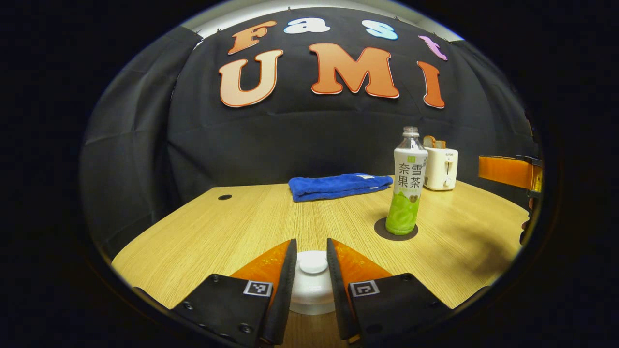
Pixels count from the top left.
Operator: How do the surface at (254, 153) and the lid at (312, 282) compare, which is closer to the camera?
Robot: The lid at (312, 282).
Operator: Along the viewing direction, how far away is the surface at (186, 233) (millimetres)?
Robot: 278 millimeters.
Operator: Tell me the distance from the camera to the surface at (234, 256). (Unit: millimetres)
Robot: 235 millimeters.
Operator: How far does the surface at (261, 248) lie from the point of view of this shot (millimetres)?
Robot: 274 millimeters.
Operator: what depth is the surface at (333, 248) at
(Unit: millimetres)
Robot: 129 millimeters.
